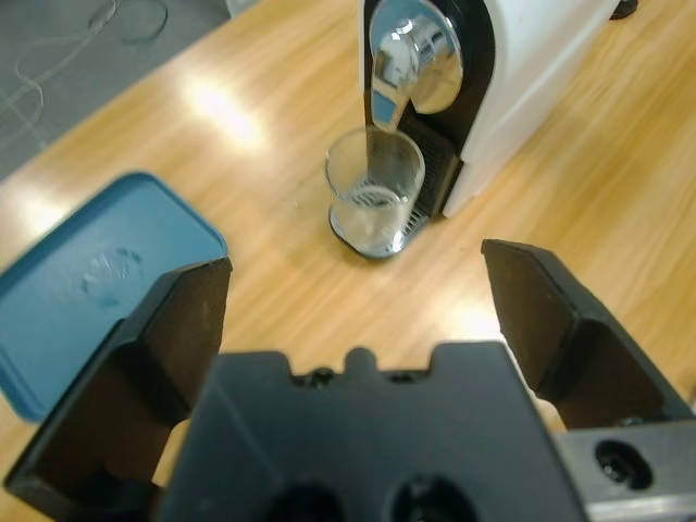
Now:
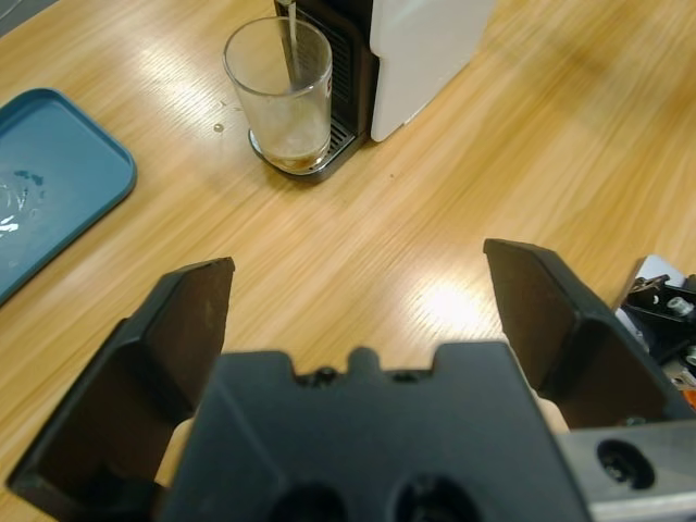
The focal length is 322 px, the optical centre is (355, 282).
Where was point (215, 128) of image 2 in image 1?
[296, 206]
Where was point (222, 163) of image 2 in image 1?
[301, 240]
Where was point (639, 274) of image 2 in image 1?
out of view
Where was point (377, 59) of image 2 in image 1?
[463, 163]
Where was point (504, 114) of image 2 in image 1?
[574, 183]
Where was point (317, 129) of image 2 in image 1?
[399, 222]
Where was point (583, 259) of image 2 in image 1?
[665, 338]
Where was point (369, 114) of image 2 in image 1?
[444, 198]
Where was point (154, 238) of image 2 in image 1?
[242, 314]
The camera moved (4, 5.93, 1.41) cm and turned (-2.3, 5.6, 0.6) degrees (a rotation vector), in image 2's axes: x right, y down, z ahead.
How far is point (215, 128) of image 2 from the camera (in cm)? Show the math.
Same point in image 1: (296, 206)
Lens distortion: small
Without the rotation = (296, 206) rotated by (2.3, -5.6, -0.6) degrees = (261, 191)
Shift in y = 191 - 128 = 63 px
Pixels from centre = 191 - 282 = -91 px
Depth = (focal length * move down - pixels from centre * move ahead) / shift = (322 * 5.93 - (-91) * 1.41) / 63 = (1909.46 - (-128.31)) / 63 = 2037.77 / 63 = 32.3 cm
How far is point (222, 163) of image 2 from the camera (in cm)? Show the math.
Same point in image 1: (301, 240)
Lens distortion: small
Without the rotation = (301, 240) rotated by (2.3, -5.6, -0.6) degrees = (267, 226)
Shift in y = 226 - 163 = 63 px
Pixels from centre = 226 - 282 = -56 px
Depth = (focal length * move down - pixels from centre * move ahead) / shift = (322 * 5.93 - (-56) * 1.41) / 63 = (1909.46 - (-78.96)) / 63 = 1988.42 / 63 = 31.6 cm
